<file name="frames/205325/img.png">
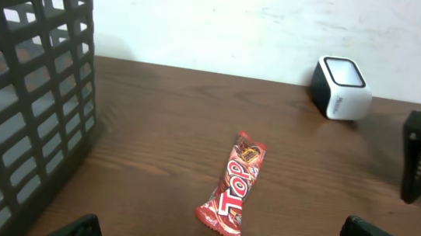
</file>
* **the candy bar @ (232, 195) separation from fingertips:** 19.1 cm.
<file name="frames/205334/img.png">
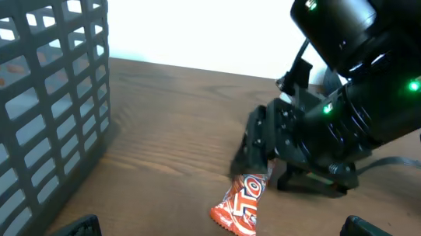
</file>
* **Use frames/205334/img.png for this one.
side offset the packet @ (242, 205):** Right by 2.6 cm.
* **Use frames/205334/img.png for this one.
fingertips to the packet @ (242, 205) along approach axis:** 14.4 cm.
